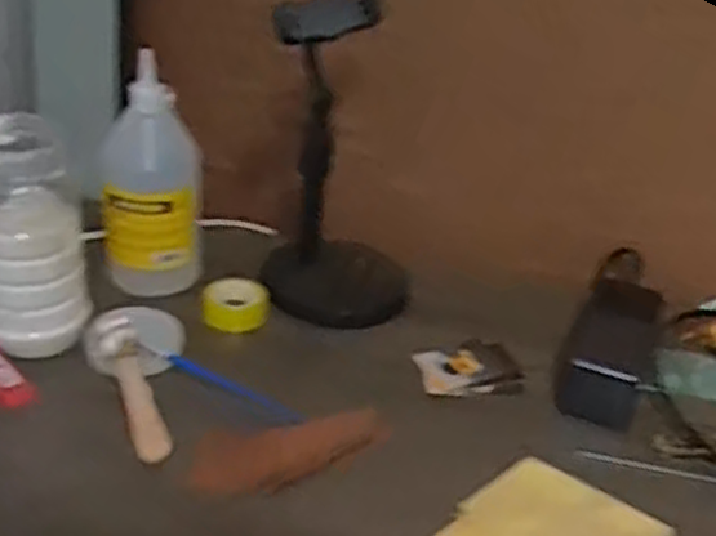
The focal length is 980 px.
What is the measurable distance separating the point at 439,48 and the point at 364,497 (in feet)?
1.309

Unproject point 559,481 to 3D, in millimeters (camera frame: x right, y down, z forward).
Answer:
(133, 141, 641)

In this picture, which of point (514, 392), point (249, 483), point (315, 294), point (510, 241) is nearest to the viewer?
point (249, 483)

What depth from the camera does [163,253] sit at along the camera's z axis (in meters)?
0.766

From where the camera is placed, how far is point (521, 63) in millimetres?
837

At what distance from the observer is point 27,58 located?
0.883 m

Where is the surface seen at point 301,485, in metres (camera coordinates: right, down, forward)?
(-0.037, 0.142, 0.634)

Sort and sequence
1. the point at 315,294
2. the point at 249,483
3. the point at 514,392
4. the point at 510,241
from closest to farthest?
1. the point at 249,483
2. the point at 514,392
3. the point at 315,294
4. the point at 510,241

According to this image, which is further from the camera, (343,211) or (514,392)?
(343,211)

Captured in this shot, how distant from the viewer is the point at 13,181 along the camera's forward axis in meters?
0.671

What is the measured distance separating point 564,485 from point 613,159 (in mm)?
352

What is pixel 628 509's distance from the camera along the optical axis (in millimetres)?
620

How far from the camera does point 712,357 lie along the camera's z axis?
78.9 centimetres

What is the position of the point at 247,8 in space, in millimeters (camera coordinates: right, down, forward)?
(-98, -230, 871)

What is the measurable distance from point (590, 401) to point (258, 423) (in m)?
0.247

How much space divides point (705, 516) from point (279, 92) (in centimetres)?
53.0

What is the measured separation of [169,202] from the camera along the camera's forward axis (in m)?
0.758

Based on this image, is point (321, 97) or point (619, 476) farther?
point (321, 97)

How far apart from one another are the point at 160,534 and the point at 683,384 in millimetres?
409

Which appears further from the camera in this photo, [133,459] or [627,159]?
[627,159]

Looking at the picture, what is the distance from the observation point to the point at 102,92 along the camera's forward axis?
34.50 inches

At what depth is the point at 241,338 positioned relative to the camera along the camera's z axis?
77.1 cm

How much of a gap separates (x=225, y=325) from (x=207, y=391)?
0.276 ft
